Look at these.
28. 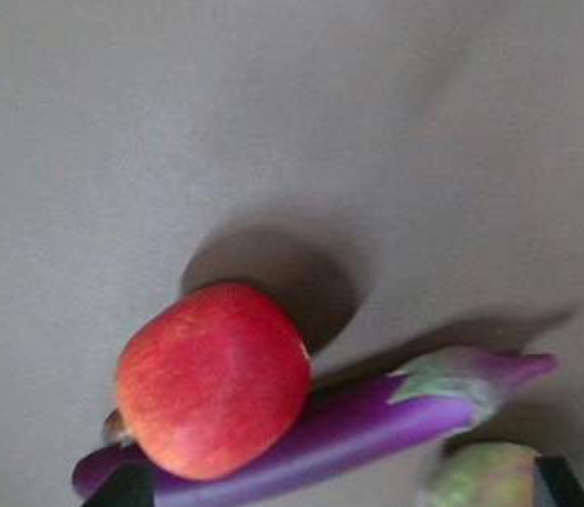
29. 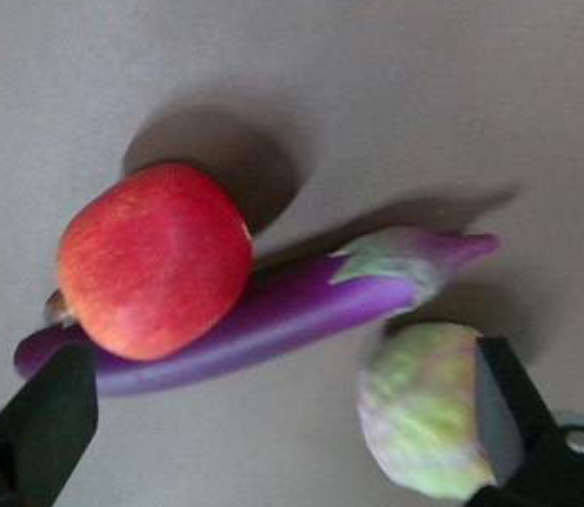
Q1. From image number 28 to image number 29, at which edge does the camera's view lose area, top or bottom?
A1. top

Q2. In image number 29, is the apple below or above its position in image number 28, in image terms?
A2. above

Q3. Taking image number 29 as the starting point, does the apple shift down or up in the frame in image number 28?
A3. down

